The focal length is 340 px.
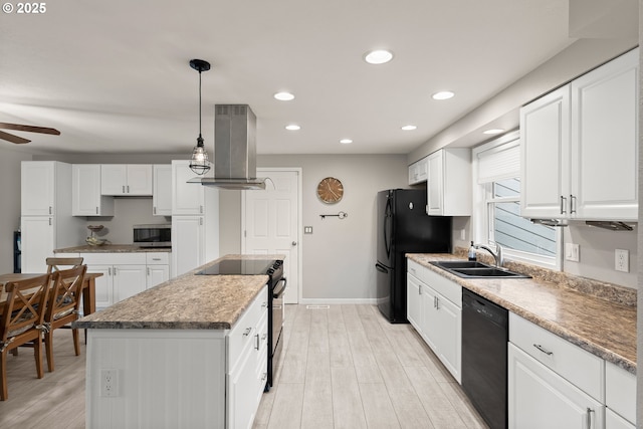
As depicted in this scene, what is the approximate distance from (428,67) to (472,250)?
2.03m

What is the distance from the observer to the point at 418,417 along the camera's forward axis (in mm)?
2312

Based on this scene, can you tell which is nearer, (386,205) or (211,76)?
(211,76)

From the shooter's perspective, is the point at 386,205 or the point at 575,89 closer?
the point at 575,89

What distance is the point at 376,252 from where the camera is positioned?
17.3ft

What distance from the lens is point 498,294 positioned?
202 centimetres

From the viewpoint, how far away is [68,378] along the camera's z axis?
2848 mm

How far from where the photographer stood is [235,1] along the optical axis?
4.90 ft

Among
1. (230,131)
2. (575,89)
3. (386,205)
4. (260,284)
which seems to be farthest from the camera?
(386,205)

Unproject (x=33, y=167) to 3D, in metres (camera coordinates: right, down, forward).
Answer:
(-4.02, -0.66, 4.74)

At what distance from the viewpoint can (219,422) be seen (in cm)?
152

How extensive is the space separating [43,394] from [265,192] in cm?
344

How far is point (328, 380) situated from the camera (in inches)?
111

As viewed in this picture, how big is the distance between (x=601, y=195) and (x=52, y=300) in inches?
156

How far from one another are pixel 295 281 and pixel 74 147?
12.2ft

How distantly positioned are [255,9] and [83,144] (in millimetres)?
4197

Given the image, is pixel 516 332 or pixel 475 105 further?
pixel 475 105

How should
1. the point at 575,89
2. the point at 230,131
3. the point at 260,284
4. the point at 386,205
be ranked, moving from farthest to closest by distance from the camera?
the point at 386,205 > the point at 230,131 > the point at 260,284 > the point at 575,89

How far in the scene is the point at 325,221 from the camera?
5.29m

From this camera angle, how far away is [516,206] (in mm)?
3143

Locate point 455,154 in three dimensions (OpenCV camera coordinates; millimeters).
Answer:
(1493, -671, 3777)

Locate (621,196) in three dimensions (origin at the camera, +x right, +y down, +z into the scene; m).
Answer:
(1.32, -0.08, 1.49)

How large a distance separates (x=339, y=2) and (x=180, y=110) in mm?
2076
